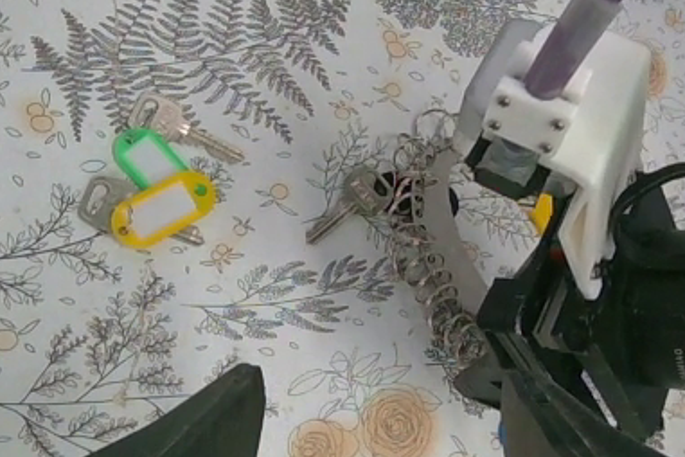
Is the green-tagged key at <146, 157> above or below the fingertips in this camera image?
above
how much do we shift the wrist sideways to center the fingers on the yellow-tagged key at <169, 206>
3.8 inches to the left
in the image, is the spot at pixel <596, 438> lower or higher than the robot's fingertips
lower
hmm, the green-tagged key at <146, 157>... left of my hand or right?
left
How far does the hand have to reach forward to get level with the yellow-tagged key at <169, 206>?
about 5.8 inches
